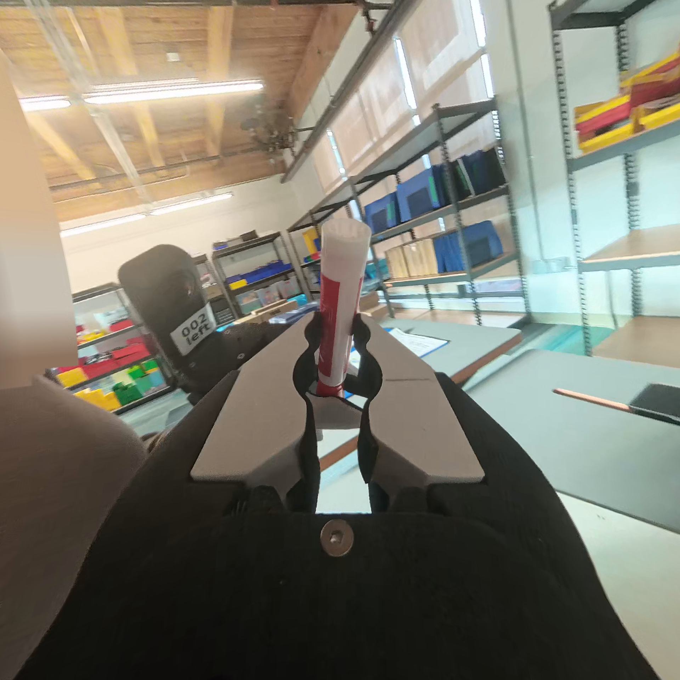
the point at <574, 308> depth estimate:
2.3 m
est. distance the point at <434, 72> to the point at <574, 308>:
2.3 m
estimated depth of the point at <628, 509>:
0.4 m
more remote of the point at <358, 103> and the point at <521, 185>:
the point at <358, 103>
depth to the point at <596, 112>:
1.3 m
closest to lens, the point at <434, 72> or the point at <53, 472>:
the point at <53, 472>
